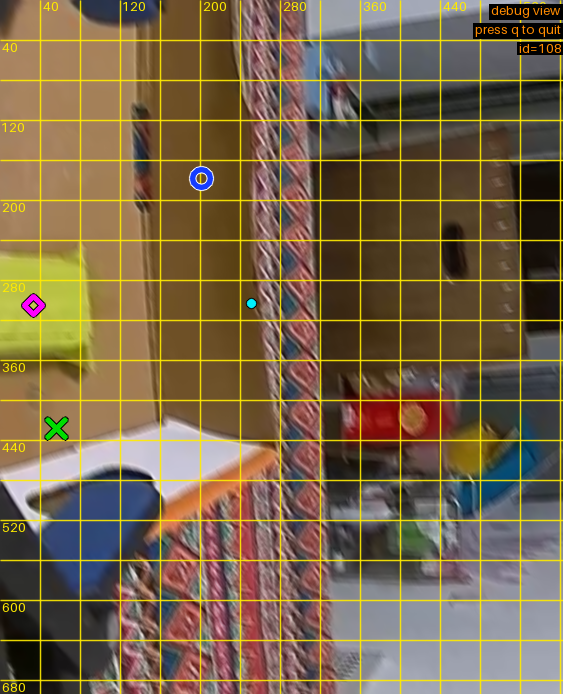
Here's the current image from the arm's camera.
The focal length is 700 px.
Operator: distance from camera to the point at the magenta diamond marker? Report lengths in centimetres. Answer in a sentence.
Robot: The camera is separated from the point at the magenta diamond marker by 25.8 cm.
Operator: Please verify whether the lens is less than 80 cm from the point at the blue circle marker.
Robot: Yes
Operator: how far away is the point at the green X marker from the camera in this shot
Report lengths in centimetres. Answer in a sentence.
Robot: The camera is separated from the point at the green X marker by 30.0 cm.
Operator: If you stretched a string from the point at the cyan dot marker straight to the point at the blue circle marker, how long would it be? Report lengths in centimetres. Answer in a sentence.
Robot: The actual distance between the point at the cyan dot marker and the point at the blue circle marker is close to 7.1 cm.
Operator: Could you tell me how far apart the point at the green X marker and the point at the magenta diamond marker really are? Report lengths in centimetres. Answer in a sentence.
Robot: Taking depth into account, the point at the green X marker and the point at the magenta diamond marker are 6.7 cm apart.
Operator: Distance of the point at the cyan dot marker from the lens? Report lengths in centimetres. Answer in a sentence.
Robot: The distance from the camera to the point at the cyan dot marker is 35.0 cm.
